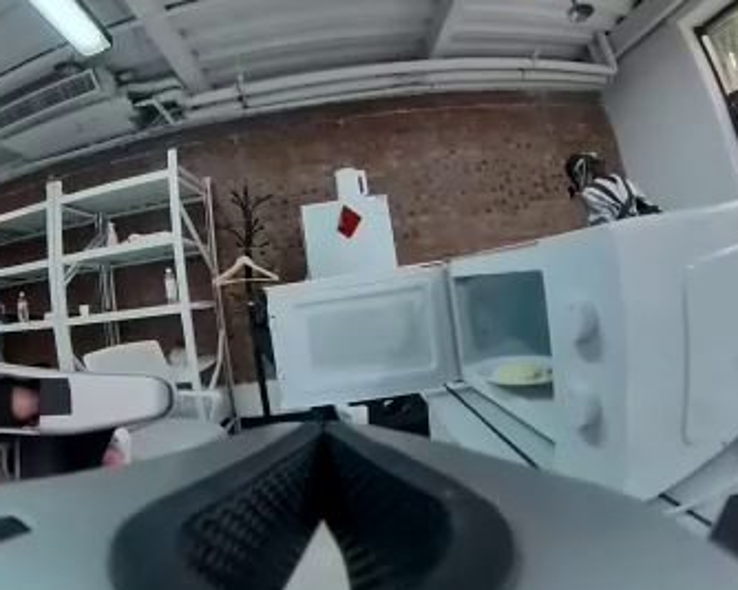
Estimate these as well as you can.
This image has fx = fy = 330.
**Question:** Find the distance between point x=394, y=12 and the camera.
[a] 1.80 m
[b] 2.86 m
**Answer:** [a]

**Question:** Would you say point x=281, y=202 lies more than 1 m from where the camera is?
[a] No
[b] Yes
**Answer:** [b]

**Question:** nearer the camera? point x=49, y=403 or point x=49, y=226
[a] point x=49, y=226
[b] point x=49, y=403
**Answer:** [b]

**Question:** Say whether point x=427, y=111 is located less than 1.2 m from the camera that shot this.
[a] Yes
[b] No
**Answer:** [b]

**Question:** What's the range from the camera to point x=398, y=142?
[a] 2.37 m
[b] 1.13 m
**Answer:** [a]

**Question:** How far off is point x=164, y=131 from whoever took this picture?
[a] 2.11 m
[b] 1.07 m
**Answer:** [a]

